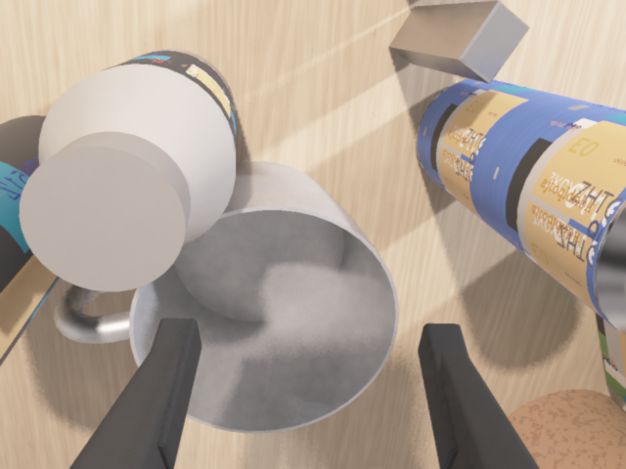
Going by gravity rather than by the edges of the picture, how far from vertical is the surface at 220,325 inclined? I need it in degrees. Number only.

7

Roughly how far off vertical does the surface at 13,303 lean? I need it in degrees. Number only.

0

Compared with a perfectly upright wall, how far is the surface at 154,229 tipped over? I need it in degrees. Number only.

90

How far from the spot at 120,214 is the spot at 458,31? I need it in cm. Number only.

12.0

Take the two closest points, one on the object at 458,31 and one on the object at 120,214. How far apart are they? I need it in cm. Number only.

7.0

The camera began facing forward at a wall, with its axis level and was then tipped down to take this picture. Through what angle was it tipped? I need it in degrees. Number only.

65

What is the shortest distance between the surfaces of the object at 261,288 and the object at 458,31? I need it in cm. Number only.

6.1

